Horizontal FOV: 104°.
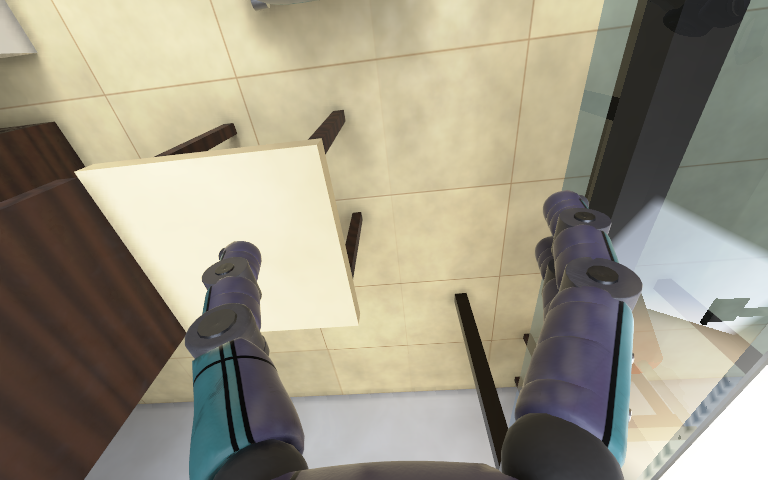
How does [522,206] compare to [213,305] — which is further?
[522,206]

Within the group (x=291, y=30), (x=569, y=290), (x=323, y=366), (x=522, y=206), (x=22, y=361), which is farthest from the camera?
(x=323, y=366)

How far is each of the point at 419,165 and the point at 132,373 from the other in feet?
2.867

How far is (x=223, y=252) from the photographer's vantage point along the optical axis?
0.307 ft

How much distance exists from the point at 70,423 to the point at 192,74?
839 millimetres

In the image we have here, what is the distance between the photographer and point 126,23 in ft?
2.556

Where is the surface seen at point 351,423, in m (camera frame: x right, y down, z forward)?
(-0.170, 0.960, 1.568)

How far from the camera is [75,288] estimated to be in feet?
1.619

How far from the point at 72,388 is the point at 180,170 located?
0.386 m

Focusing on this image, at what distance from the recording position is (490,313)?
1.330 meters

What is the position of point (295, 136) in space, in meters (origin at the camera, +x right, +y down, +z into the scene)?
(-0.274, -0.320, 0.928)

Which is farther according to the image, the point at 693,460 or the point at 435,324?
the point at 435,324

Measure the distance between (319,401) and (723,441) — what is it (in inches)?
65.19

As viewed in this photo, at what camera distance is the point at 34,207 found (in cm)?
44.8

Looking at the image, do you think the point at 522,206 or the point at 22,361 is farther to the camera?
the point at 522,206

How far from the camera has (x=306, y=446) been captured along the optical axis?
1.500 m

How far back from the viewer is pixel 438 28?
77.3 cm

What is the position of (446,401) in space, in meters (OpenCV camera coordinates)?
(0.335, 0.867, 1.608)

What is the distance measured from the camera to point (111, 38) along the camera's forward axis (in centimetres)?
79.8

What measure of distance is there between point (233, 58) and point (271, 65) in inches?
4.03

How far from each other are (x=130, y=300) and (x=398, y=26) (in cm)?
87.6

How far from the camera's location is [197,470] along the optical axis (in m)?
0.042

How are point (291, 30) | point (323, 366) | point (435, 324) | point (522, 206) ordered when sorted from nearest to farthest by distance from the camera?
point (291, 30) < point (522, 206) < point (435, 324) < point (323, 366)
